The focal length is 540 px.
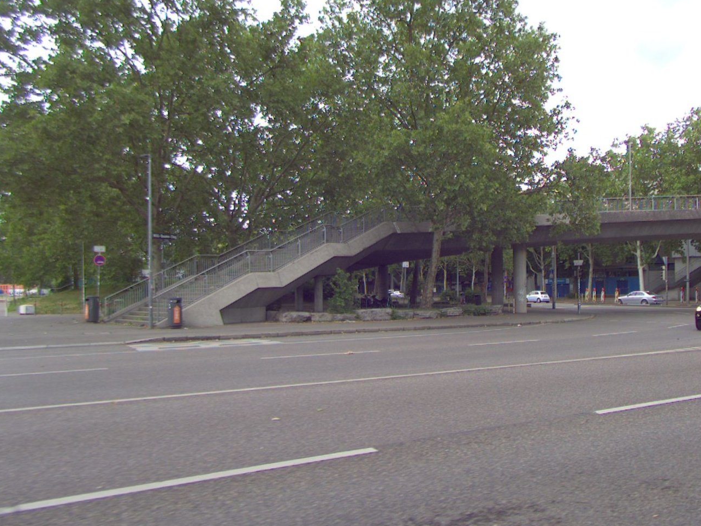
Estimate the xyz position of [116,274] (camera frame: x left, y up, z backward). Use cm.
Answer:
(1963, -94, -4618)

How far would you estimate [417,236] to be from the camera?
1210 inches

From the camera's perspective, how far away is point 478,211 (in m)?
23.2

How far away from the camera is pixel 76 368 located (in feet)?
30.4

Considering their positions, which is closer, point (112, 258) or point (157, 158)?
point (157, 158)

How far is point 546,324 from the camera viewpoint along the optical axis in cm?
2123

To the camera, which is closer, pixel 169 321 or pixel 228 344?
pixel 228 344

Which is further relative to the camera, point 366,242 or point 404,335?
point 366,242

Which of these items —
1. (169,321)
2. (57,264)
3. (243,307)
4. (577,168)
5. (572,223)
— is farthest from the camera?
(57,264)

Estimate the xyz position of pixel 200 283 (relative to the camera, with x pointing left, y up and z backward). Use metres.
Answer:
(6.41, -0.83, -23.31)

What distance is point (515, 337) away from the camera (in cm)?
1517

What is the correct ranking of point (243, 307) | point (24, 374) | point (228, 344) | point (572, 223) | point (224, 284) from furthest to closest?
point (572, 223), point (243, 307), point (224, 284), point (228, 344), point (24, 374)

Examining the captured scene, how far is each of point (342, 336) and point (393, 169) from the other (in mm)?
8694

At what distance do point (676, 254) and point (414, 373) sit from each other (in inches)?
3073

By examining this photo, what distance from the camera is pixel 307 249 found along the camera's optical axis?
24.5 meters

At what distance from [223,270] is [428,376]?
764 inches

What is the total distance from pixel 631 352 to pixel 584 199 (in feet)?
53.7

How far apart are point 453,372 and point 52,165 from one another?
1949 centimetres

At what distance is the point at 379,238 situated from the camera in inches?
1139

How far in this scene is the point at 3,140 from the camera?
20.0 m

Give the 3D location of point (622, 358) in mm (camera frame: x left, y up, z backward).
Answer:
(-5343, -1804, -10237)

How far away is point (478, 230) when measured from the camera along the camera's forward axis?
77.1 feet

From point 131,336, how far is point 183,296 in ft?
19.3
